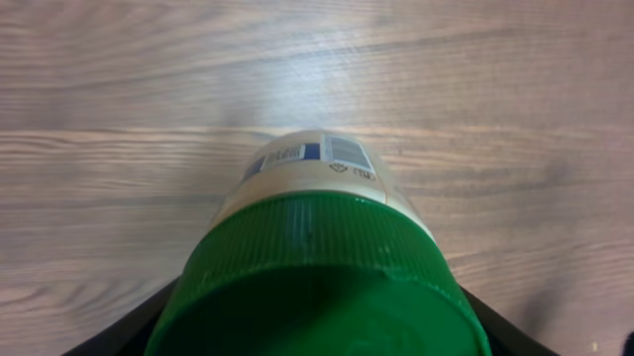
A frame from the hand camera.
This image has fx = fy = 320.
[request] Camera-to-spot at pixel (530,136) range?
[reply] 0.413 metres
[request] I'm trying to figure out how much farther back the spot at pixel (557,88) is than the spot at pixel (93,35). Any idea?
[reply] 0.102 metres
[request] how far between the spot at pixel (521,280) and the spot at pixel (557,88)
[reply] 0.262 metres
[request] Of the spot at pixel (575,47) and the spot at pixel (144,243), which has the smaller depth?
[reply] the spot at pixel (144,243)
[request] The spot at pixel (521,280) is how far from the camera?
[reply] 0.445 metres
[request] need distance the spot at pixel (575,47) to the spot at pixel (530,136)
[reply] 0.124 metres
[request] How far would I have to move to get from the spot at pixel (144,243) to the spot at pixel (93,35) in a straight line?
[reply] 0.215 metres
